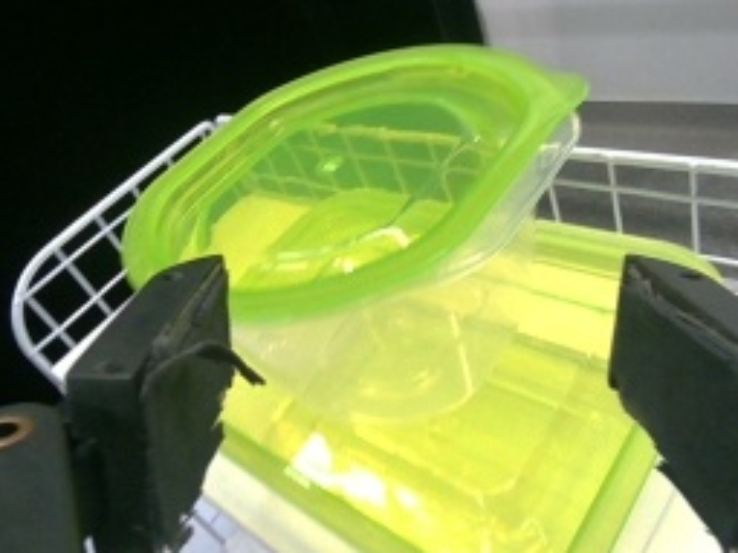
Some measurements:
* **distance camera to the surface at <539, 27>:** 1675 mm
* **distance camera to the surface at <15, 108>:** 1020 mm
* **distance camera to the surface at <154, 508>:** 74 mm
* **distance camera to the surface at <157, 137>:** 1199 mm
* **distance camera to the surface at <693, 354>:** 81 mm
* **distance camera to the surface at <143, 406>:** 71 mm
